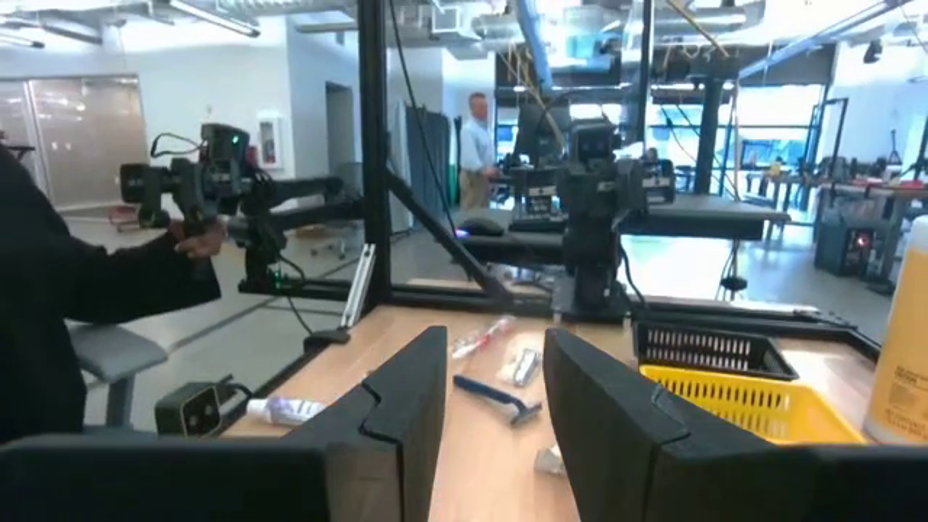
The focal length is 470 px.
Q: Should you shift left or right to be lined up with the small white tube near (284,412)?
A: Going by the photo, left.
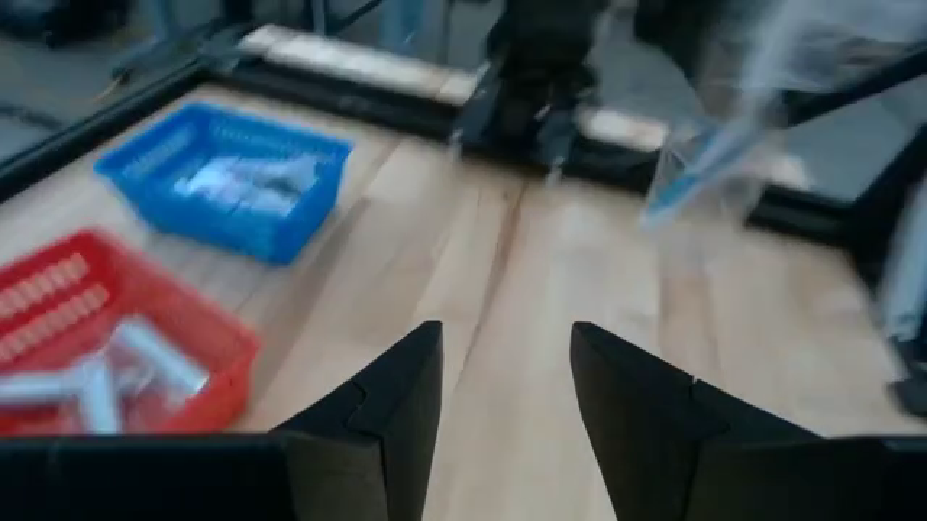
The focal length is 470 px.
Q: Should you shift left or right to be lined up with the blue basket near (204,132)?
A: Going by the photo, left.
